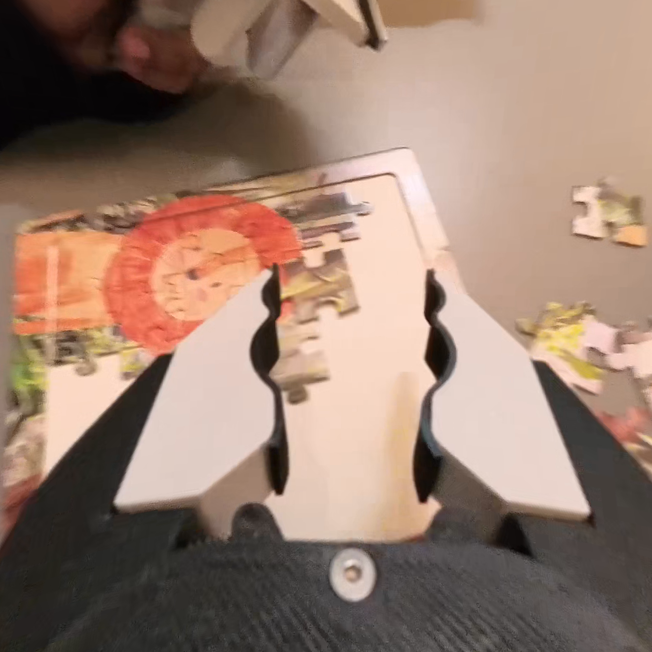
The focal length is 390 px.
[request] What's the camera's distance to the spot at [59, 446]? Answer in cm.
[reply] Approximately 18.1 centimetres.
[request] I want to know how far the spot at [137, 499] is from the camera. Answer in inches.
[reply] 2.6 inches or so.
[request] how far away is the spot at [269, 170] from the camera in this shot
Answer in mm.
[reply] 218 millimetres from the camera.
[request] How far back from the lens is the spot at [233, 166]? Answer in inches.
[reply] That's 8.7 inches.
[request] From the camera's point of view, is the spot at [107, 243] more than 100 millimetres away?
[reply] Yes.
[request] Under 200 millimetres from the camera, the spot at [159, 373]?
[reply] Yes.
